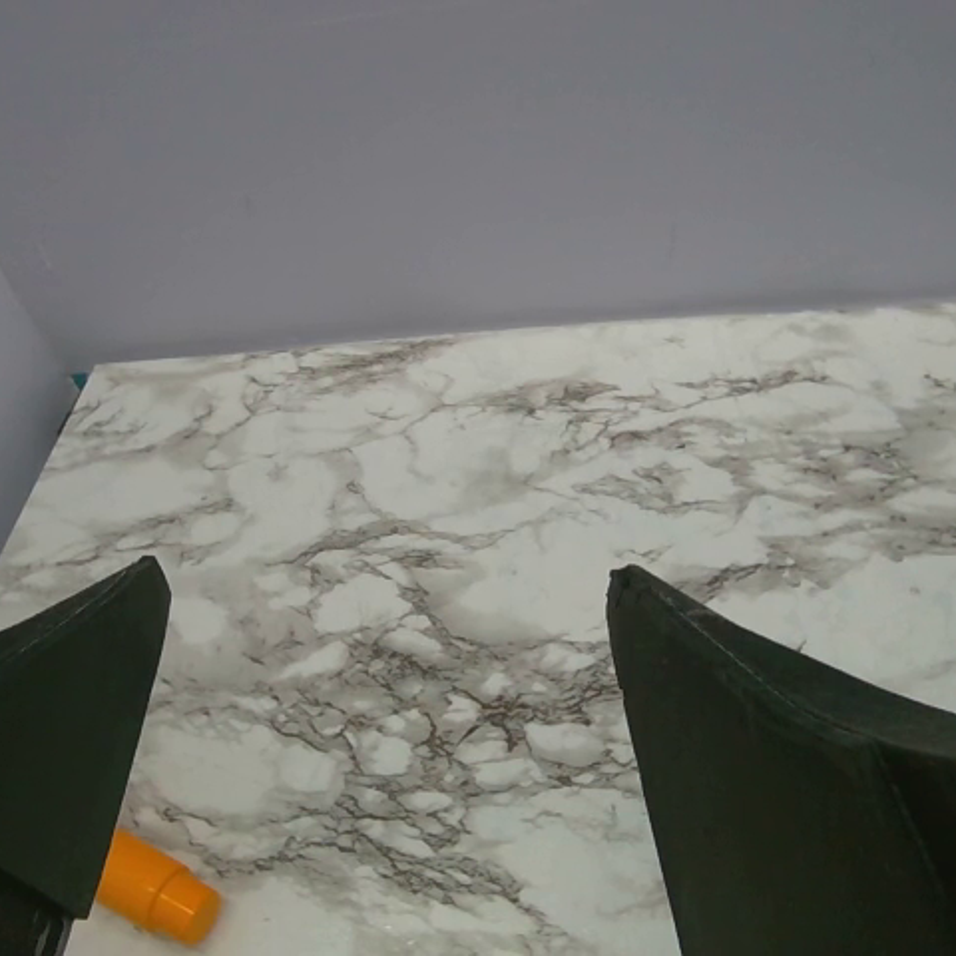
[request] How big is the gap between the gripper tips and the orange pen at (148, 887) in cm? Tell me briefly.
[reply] Something like 28.9 cm.
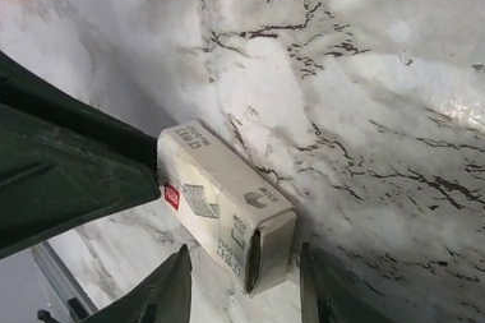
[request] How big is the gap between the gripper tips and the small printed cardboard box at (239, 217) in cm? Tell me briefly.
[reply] Something like 1.5 cm.
